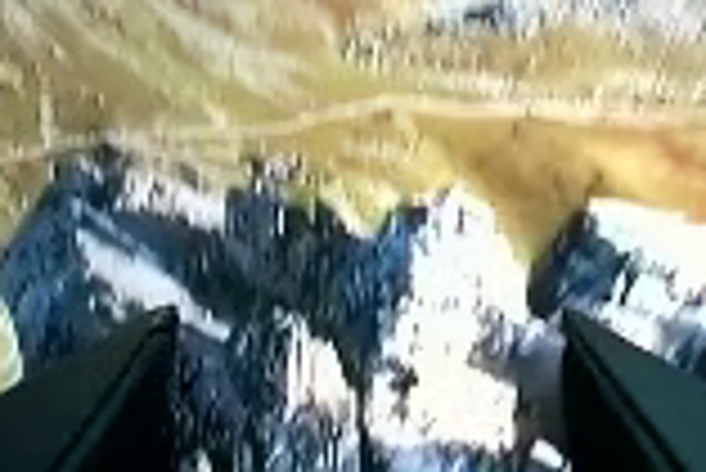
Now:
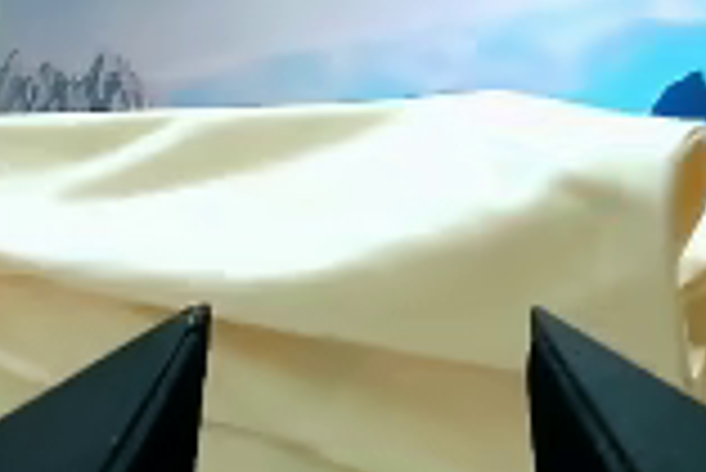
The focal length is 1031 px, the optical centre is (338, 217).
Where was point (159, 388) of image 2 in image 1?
on the gripper
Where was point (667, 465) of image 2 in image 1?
on the gripper
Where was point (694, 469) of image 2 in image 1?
on the gripper
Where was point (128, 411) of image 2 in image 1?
on the gripper
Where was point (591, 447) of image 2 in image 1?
on the gripper
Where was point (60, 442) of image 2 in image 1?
on the gripper
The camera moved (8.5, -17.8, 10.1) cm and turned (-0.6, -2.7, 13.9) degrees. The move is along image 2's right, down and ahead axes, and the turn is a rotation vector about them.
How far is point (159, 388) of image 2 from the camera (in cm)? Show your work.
Match in image 1: it moves with the camera, so can't triangulate
Estimated depth ≈ 13.6 cm
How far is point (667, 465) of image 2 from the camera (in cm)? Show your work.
Match in image 1: it moves with the camera, so can't triangulate
Estimated depth ≈ 11.4 cm
